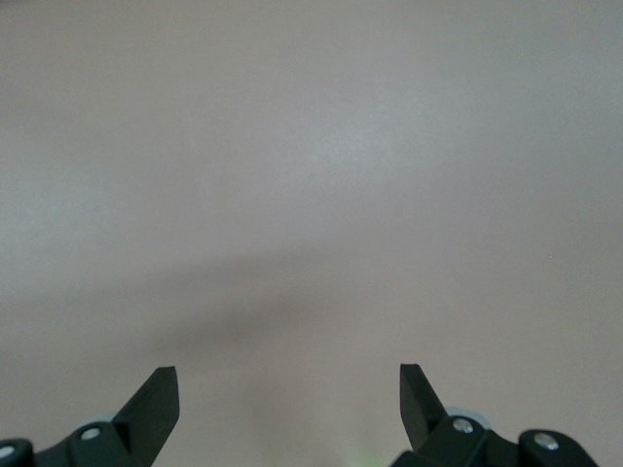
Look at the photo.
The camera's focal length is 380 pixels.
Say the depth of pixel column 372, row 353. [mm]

666 millimetres

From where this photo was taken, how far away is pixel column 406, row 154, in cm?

62.8 centimetres

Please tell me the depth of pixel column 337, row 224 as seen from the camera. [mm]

640 millimetres

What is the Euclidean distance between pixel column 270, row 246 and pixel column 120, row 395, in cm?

38.4 centimetres

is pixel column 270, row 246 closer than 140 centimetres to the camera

yes

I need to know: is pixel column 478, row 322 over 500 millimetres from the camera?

yes

